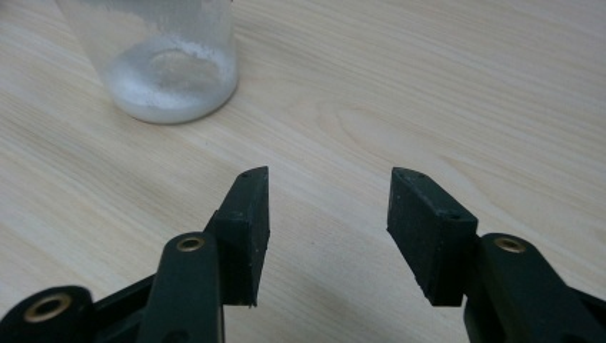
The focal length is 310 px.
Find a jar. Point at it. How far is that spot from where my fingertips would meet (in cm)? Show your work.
Where the fingertips would meet: pixel (327, 189), depth: about 11.2 cm
Jar: pixel (172, 72), depth: about 15.8 cm
Forward = object depth - fingertip depth = 15.8 - 11.2 = 4.6 cm
Right of the fingertips: about -7.5 cm
Down from the fingertips: about -5.7 cm
Straight-line distance = sqrt(forward^2 + right^2 + down^2) = sqrt(4.6^2 + (-7.5)^2 + (-5.7)^2) = 10.5 cm
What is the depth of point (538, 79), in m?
0.237
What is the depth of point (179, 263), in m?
0.061
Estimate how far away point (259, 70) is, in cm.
21.3
